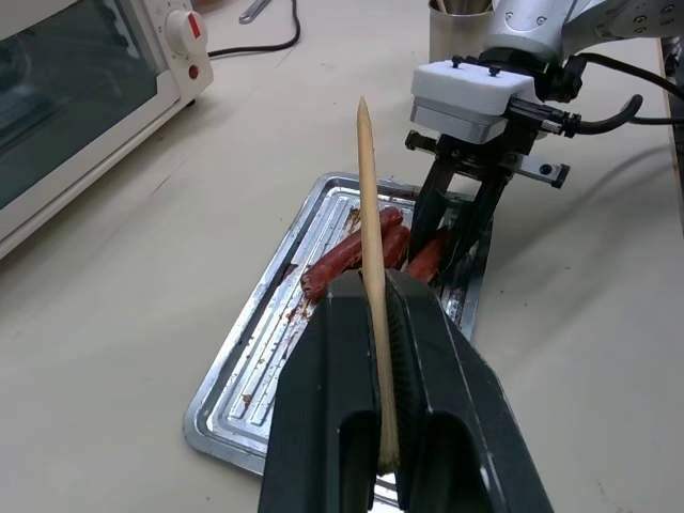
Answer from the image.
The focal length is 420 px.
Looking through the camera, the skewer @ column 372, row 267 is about 3.5in away.
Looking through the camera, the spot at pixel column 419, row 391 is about 2.4in away.
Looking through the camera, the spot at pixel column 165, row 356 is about 9.9in away.
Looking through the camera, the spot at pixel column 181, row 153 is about 15.6in away.
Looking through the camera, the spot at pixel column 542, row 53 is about 9.3in away.
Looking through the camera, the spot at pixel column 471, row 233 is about 10.1in away.
